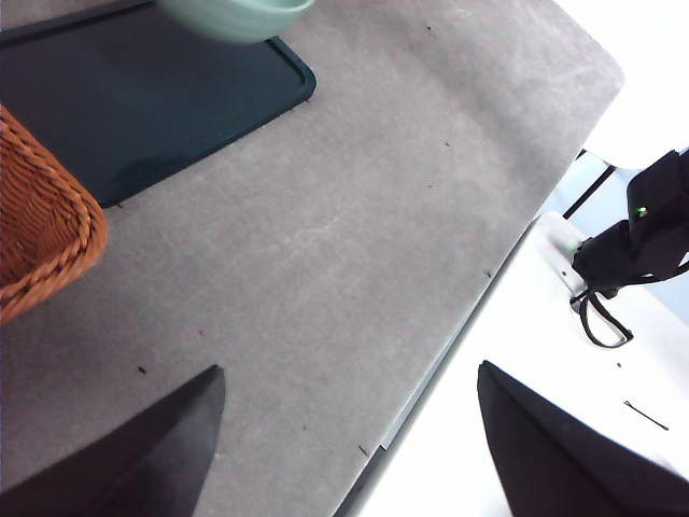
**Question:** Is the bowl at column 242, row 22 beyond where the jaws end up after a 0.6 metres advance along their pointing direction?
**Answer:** No.

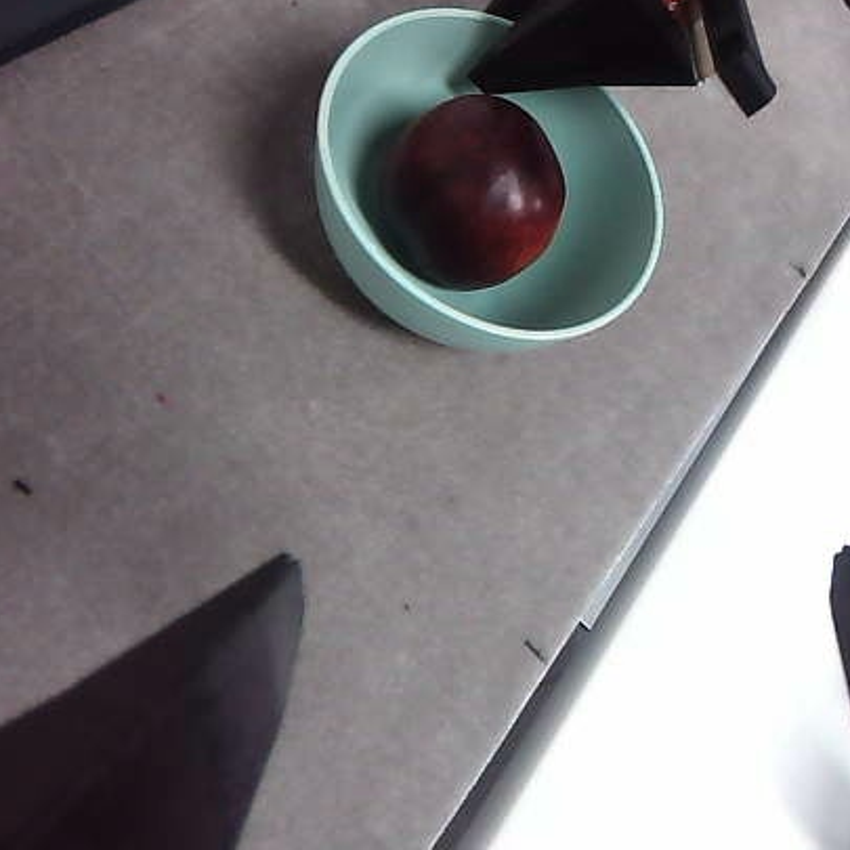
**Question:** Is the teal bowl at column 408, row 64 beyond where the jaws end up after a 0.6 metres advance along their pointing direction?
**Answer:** No.

